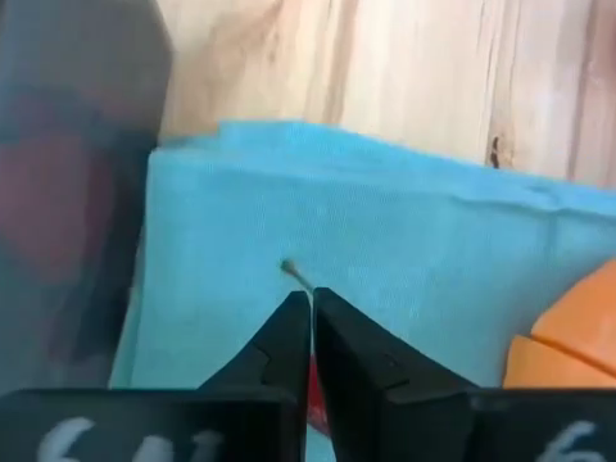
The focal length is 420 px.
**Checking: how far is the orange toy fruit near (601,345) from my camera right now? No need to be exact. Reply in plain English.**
About 10 cm.

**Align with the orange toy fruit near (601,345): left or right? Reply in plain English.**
For the orange toy fruit near (601,345), it's right.

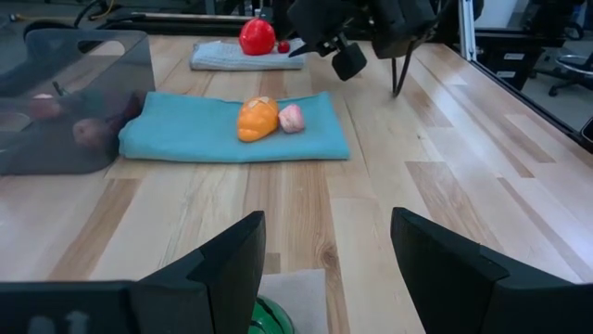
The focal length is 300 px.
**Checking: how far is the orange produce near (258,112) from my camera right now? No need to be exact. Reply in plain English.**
About 32 cm.

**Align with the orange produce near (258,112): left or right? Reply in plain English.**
For the orange produce near (258,112), it's left.

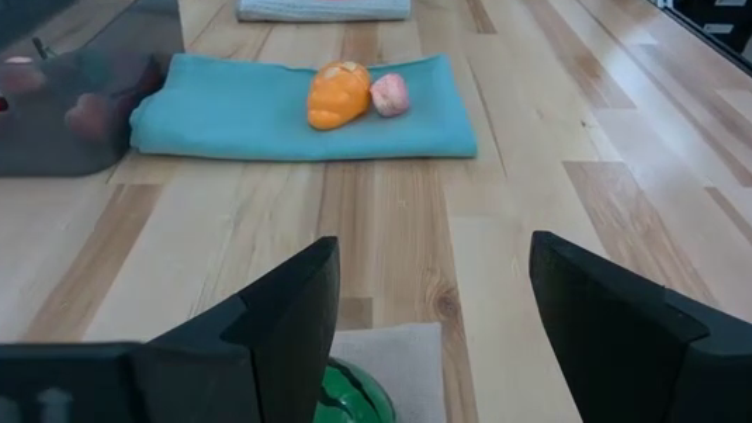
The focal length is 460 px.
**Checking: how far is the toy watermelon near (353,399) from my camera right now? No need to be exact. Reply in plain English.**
About 12 cm.

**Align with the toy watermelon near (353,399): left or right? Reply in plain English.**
For the toy watermelon near (353,399), it's left.

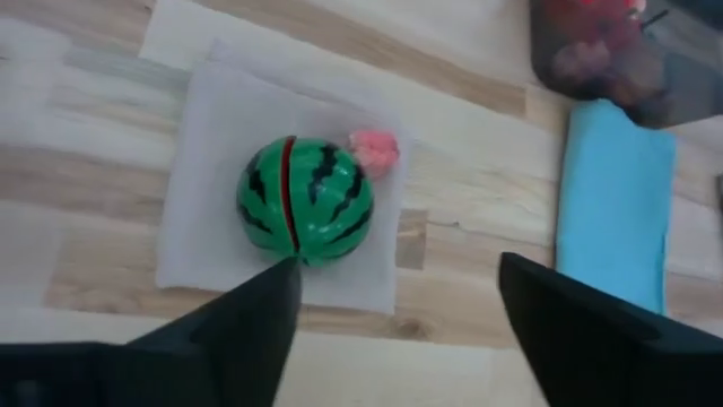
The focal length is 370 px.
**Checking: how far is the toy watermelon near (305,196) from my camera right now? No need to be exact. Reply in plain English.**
About 15 cm.

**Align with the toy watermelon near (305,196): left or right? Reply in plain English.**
For the toy watermelon near (305,196), it's left.

